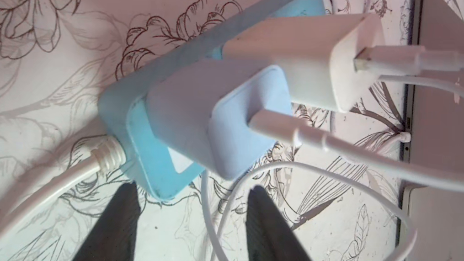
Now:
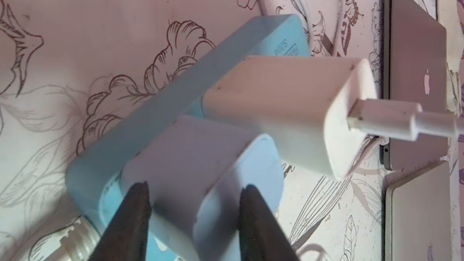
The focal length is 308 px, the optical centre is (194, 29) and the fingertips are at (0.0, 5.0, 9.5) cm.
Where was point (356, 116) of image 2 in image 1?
[364, 58]
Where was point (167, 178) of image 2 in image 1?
[186, 94]
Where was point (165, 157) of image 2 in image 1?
[187, 82]
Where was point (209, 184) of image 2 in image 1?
[224, 92]
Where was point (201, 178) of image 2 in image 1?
[217, 90]
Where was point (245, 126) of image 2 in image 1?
[259, 61]
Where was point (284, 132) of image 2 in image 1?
[293, 66]
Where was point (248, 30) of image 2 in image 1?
out of view
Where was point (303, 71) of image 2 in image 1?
[316, 23]
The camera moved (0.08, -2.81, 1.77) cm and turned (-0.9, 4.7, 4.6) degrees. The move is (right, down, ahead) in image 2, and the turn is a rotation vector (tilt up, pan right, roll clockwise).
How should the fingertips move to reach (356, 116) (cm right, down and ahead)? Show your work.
Match in image 1: (364, 58)
Lens distortion: small
With the camera's turn undone = (364, 58) rotated by (0.9, -4.7, -4.6) degrees = (334, 40)
Disparity in y = 40 - 116 = -76 px
Pixels from centre = 40 - 29 = 11 px
Depth = (focal length * move down - pixels from centre * move ahead) / disparity = (308 * (-2.81) - 11 * 1.77) / (-76) = (-865.48 - 19.47) / (-76) = -884.95 / (-76) = 11.6 cm
Right of the camera ≈ 6.1 cm
Down from the camera ≈ 3.1 cm
From the fingertips = (right, down, depth) - fingertips = (6.1, 3.1, 11.6) - (0.0, 5.0, 9.5) = (6.1, -1.9, 2.1) cm
Between the fingers? no
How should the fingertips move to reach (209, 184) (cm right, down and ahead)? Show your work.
Match in image 1: (224, 92)
Lens distortion: small
With the camera's turn undone = (224, 92) rotated by (0.9, -4.7, -4.6) degrees = (203, 85)
Disparity in y = 85 - 184 = -99 px
Pixels from centre = 85 - 29 = 56 px
Depth = (focal length * move down - pixels from centre * move ahead) / disparity = (308 * (-2.81) - 56 * 1.77) / (-99) = (-865.48 - 99.12) / (-99) = -964.6 / (-99) = 9.7 cm
Right of the camera ≈ 0.5 cm
Down from the camera ≈ 4.6 cm
From the fingertips = (right, down, depth) - fingertips = (0.5, 4.6, 9.7) - (0.0, 5.0, 9.5) = (0.5, -0.4, 0.2) cm
Between the fingers? yes
